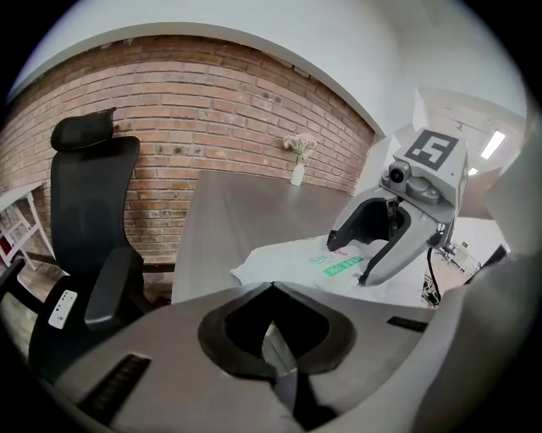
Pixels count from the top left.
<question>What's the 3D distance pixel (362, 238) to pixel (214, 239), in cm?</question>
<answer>23.0 centimetres</answer>
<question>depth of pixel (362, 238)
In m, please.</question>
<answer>0.175 metres</answer>
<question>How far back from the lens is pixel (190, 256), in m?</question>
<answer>0.146 metres</answer>
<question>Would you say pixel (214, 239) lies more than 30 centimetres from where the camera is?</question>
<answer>no</answer>
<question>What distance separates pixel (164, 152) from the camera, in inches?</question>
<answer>18.8 inches</answer>
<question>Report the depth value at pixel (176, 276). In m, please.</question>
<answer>0.117 metres</answer>
